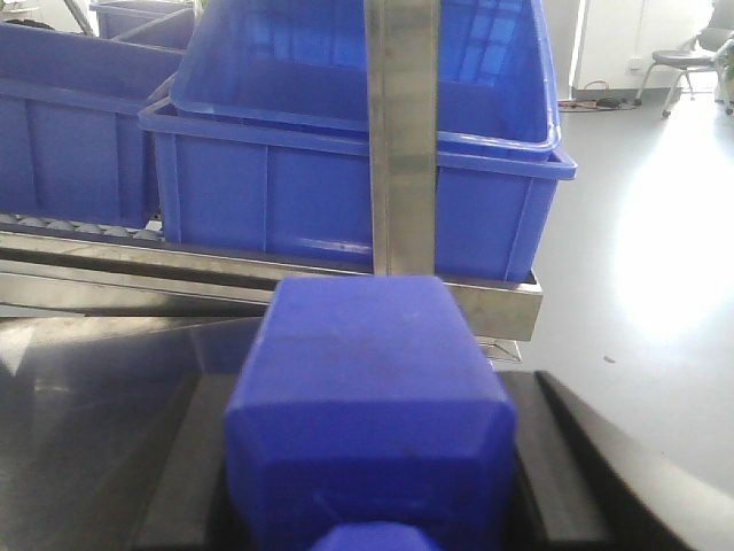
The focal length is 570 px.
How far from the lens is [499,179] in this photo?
2.044 ft

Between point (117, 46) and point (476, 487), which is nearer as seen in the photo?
point (476, 487)

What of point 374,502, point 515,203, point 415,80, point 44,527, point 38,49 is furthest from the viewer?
point 38,49

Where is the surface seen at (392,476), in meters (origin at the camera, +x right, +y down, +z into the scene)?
(0.005, 0.033, 0.085)

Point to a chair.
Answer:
[688, 63]

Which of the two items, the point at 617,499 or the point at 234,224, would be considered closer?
the point at 617,499

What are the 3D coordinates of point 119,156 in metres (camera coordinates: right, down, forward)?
(-0.283, -0.118, 0.674)

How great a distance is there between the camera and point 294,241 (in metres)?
0.671

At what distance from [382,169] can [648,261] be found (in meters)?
2.045

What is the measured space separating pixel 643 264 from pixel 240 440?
2.439 meters

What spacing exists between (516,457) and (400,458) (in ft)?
0.093

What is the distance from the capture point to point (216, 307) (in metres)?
0.635

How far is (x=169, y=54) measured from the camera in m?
0.862

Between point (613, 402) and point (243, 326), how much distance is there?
49.41 inches

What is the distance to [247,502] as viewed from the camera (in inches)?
3.45

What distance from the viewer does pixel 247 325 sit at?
611mm

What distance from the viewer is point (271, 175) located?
63.4 cm

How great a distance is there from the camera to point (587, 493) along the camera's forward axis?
0.314ft
